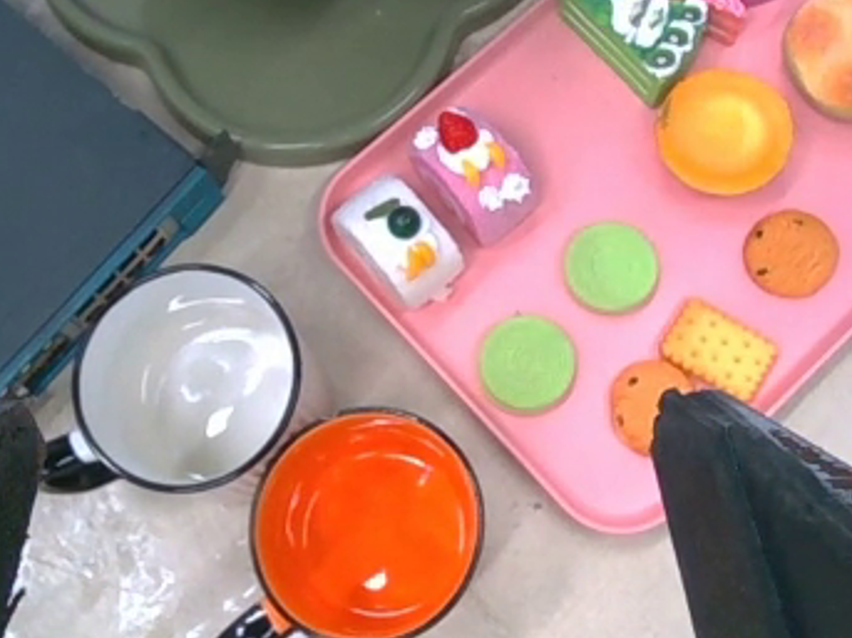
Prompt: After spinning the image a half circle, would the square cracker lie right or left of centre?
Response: left

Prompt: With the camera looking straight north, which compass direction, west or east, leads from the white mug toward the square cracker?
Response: east

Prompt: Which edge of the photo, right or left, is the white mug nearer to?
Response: left

